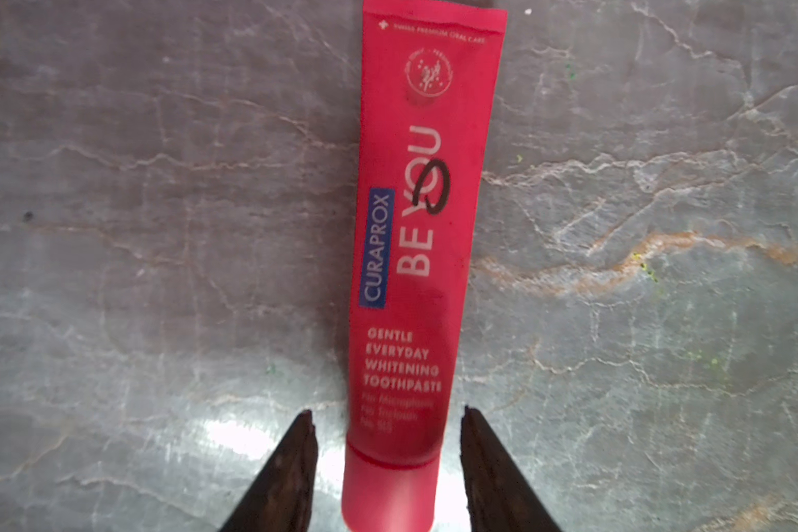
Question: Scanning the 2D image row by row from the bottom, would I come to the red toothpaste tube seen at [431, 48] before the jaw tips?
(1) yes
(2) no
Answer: 2

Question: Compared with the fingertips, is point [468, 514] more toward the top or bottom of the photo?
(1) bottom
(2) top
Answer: 1

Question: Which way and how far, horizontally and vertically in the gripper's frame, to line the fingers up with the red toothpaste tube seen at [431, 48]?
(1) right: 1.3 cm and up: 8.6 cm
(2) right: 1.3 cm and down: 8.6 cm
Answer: 1

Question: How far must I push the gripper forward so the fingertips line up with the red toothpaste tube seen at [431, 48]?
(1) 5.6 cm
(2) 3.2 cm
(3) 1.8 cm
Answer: 1

